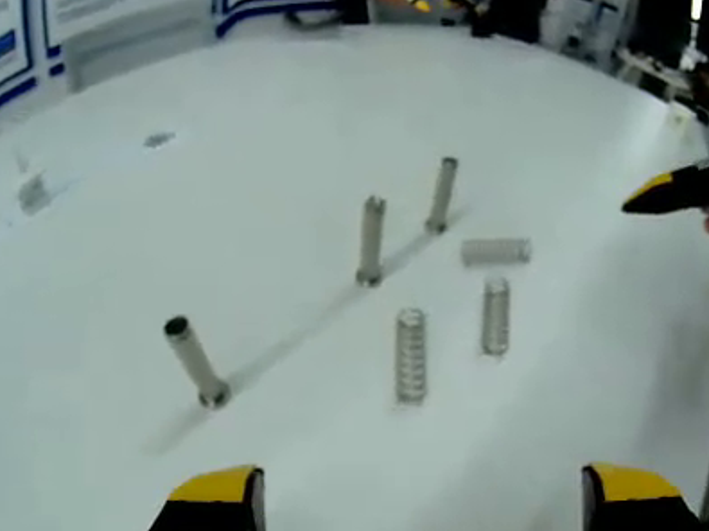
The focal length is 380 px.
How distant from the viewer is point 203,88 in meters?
0.551

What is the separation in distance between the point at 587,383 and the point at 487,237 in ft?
0.446

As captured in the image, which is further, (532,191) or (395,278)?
(532,191)

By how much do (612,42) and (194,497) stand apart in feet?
11.790

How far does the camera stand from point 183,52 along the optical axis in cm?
84.2

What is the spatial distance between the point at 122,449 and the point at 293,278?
0.481 feet

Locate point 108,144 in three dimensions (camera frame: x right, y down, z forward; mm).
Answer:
(-329, -162, 409)

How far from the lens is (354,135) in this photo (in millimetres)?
406

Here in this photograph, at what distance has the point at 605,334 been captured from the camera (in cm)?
21.1

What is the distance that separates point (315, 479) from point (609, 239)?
12.30 inches

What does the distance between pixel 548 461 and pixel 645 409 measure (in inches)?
3.19

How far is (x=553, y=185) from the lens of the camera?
13.97 inches

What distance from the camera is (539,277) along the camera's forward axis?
25.1cm

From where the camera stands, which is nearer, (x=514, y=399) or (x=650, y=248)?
(x=514, y=399)

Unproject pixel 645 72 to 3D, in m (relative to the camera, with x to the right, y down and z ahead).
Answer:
(3.903, -2.885, 3.706)

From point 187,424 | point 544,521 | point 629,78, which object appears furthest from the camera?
point 629,78

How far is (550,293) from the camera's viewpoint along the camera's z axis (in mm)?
238

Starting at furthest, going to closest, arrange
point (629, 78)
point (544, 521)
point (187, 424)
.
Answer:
point (629, 78), point (187, 424), point (544, 521)

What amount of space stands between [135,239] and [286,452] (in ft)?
0.688

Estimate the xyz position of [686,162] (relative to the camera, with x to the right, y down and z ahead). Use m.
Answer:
(0.629, -0.223, 0.514)

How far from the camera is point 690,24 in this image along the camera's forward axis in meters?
2.727

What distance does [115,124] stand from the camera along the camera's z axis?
46.2 centimetres

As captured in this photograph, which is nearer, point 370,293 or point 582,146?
point 370,293
